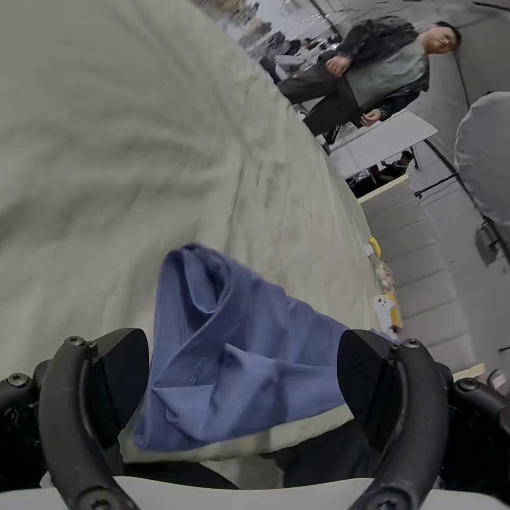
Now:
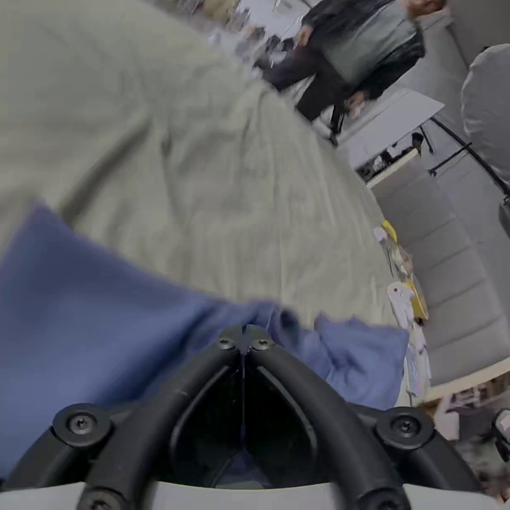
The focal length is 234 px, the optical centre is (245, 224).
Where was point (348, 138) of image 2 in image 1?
[340, 147]
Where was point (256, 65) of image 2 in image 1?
[262, 64]
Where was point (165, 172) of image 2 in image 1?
[260, 207]
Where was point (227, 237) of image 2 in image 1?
[296, 260]
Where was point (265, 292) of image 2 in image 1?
[314, 302]
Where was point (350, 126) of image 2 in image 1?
[344, 136]
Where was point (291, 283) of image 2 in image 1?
[325, 294]
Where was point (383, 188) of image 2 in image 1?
[372, 205]
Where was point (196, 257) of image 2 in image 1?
[286, 277]
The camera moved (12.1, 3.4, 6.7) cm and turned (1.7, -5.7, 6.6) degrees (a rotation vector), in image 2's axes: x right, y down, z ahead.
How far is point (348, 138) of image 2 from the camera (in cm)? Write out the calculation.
Same point in image 1: (340, 147)
Lens distortion: too large to triangulate
Depth by eye ≈ 330.6 cm
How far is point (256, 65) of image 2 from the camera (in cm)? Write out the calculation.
Same point in image 1: (262, 64)
Lens distortion: too large to triangulate
Depth by eye ≈ 324.8 cm
